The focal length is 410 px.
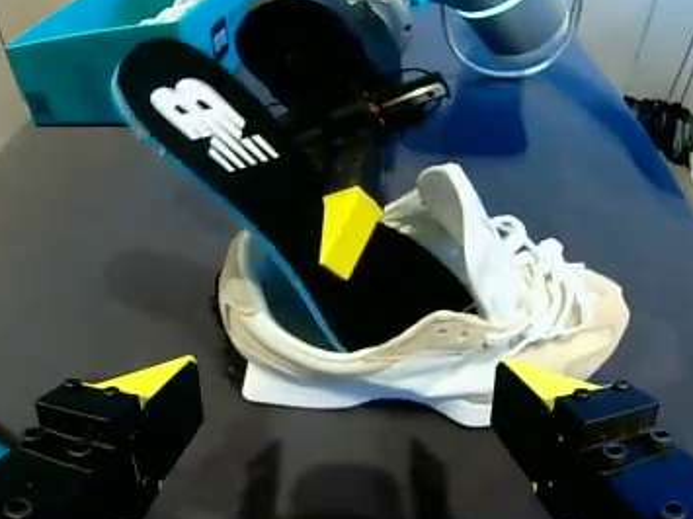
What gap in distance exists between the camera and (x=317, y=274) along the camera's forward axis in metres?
0.184

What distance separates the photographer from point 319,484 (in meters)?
0.238

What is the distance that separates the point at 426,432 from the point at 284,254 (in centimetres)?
17.2

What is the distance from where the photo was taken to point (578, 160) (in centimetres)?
44.3

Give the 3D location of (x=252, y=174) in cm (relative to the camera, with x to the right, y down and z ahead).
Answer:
(-3.8, -3.4, 16.2)

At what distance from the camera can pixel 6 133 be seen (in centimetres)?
148.2

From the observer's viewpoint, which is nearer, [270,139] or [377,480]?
[270,139]

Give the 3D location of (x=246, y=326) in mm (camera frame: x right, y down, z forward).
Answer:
(-53, 37, 214)

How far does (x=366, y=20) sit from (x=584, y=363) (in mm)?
276

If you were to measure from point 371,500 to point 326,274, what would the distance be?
0.157 meters

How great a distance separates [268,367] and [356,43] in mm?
199

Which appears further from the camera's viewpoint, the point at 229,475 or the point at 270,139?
the point at 229,475

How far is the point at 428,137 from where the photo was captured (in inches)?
18.00

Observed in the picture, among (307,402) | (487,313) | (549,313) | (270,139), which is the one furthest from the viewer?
(307,402)

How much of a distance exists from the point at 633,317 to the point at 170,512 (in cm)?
40.1

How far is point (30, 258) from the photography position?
0.332m

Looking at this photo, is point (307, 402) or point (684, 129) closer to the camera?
point (307, 402)

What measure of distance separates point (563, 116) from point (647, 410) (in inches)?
21.81

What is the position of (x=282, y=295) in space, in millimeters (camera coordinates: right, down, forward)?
(-35, 20, 221)

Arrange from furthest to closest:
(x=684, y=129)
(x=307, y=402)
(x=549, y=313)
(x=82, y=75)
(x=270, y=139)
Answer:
1. (x=684, y=129)
2. (x=82, y=75)
3. (x=307, y=402)
4. (x=549, y=313)
5. (x=270, y=139)

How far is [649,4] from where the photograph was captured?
1.413m

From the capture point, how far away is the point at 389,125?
0.227 m

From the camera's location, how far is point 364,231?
19.9cm
